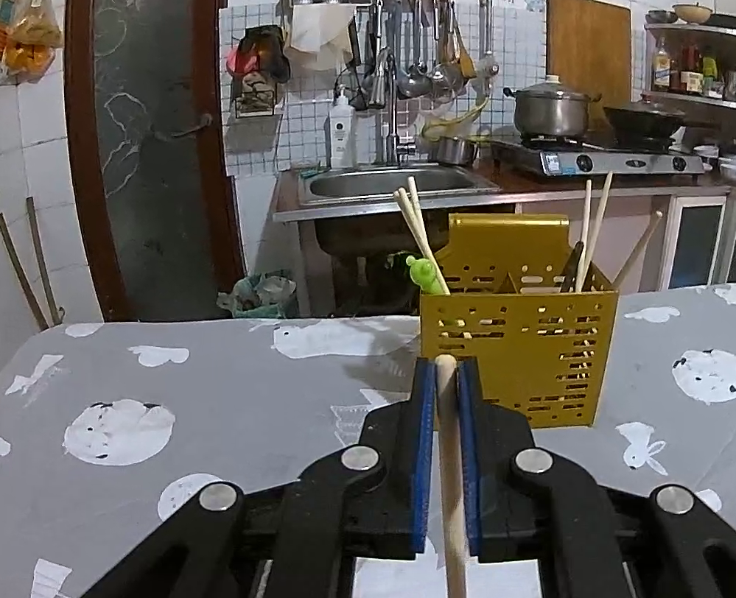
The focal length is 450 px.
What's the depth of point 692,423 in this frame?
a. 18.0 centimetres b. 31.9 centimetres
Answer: b
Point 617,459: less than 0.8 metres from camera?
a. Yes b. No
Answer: a
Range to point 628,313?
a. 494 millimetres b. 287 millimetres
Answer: a
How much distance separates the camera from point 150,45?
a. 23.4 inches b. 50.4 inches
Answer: b
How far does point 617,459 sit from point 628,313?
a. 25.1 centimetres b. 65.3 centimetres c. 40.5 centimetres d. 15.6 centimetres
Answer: a
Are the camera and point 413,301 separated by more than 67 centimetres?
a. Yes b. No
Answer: a
